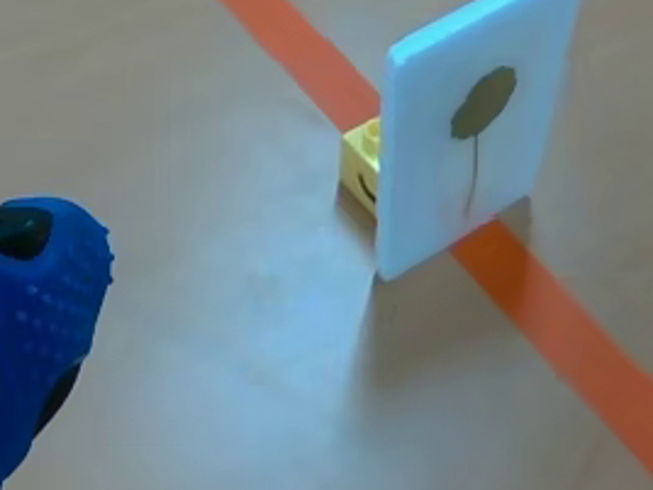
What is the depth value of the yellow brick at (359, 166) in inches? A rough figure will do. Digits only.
10
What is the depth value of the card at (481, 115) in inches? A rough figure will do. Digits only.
9
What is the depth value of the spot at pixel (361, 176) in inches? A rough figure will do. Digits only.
11
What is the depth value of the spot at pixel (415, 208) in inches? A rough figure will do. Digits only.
9
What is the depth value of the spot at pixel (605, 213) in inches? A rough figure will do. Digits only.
11
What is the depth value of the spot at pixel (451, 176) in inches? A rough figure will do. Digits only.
9
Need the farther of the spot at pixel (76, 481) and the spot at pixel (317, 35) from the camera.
spot at pixel (317, 35)
